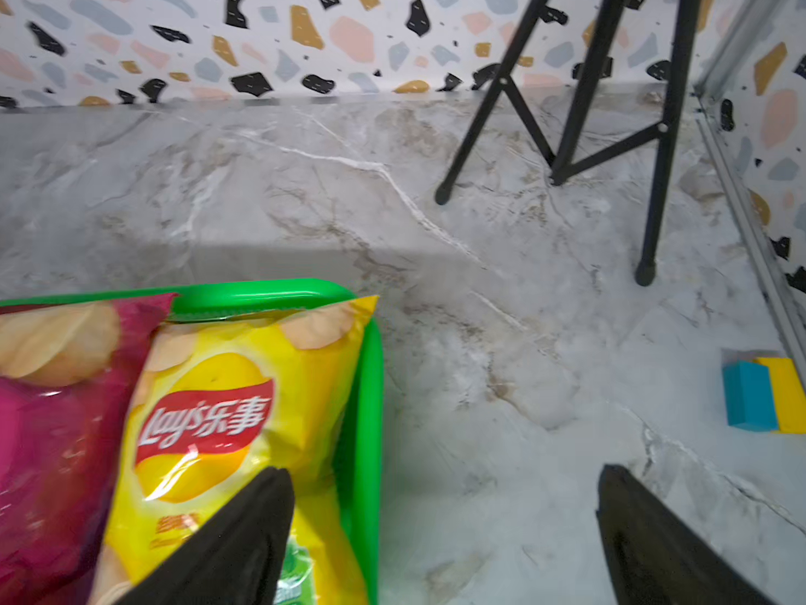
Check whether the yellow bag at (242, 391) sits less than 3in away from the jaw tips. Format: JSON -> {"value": false}
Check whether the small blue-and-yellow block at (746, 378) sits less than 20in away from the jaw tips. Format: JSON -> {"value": true}
